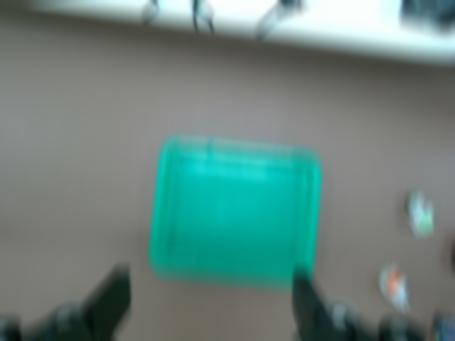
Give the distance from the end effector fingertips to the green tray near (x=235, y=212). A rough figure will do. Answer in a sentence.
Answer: The green tray near (x=235, y=212) lies roughly 17 inches from the fingertips.
